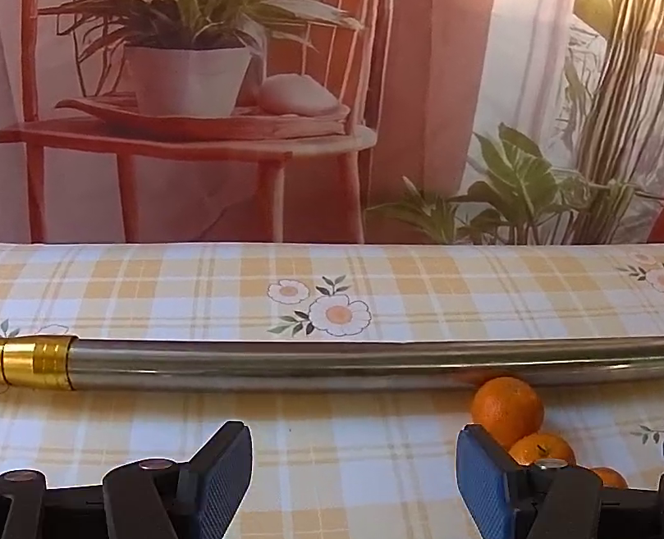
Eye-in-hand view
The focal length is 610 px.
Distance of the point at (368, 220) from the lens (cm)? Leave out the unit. 77.0
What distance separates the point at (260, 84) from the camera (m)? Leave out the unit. 0.662
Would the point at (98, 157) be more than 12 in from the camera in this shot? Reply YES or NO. YES
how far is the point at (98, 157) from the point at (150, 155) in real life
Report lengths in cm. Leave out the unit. 6.8
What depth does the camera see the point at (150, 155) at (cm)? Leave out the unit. 71.0
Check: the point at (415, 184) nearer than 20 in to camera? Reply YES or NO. NO
